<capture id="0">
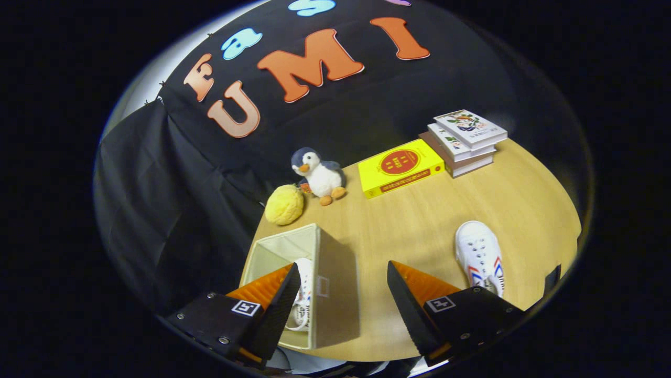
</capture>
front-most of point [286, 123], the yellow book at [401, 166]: the yellow book at [401, 166]
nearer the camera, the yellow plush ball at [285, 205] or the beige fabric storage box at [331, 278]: the beige fabric storage box
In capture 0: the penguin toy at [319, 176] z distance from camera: 57.9 cm
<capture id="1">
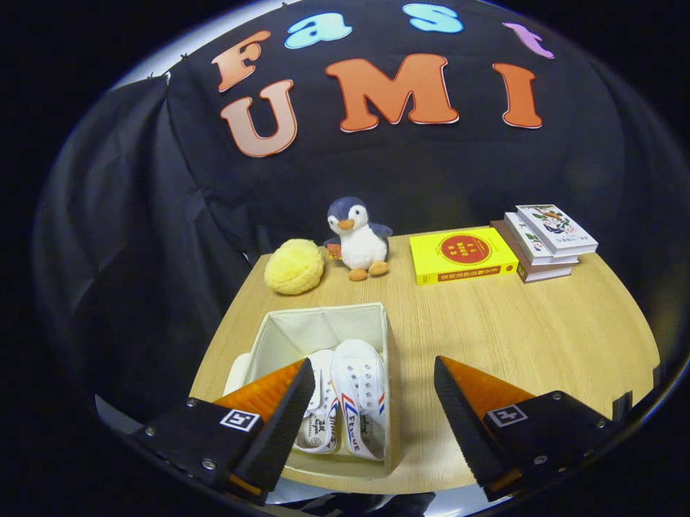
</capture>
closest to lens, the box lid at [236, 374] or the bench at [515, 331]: the bench
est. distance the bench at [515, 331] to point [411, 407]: 25.9 cm
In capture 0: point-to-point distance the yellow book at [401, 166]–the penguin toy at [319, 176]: 27.3 cm
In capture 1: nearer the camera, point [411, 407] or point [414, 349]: point [411, 407]
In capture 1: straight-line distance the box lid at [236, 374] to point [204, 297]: 68.3 cm
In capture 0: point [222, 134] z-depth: 75.1 cm
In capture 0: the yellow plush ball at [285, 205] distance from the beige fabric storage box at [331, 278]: 40.0 cm
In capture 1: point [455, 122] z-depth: 55.4 cm
